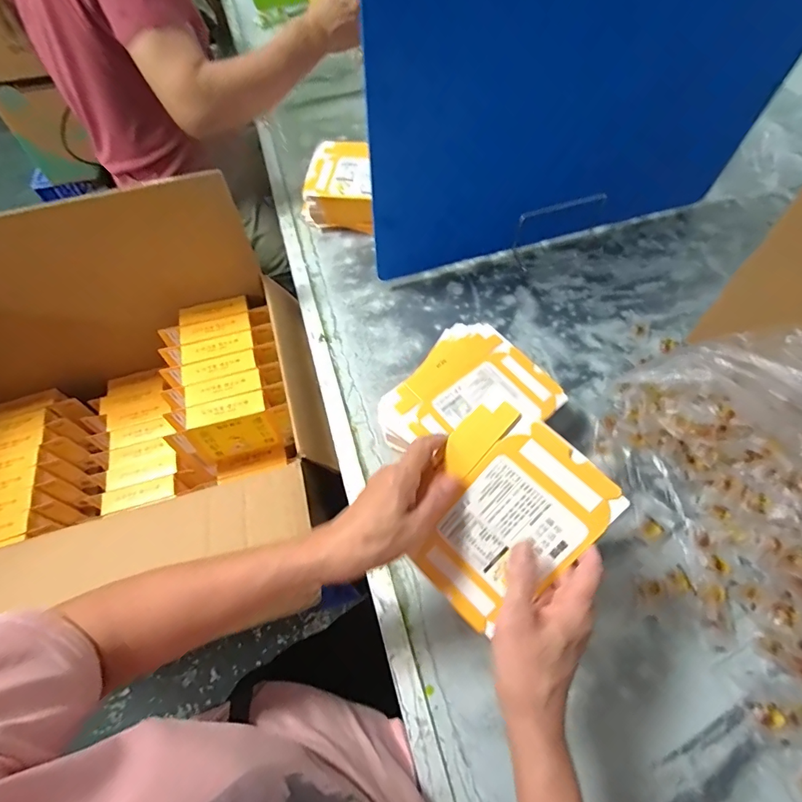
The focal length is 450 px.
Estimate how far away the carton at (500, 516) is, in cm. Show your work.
Endpoints: (569, 443), (430, 581)
Actual size ≈ 16.4 cm
Apparent size = √((569 − 430)² + (581 − 443)²) = 196 px
Distance from the camera = focal length × actual size / apparent size = 450 × 16.4 / 196 = 37.7 cm
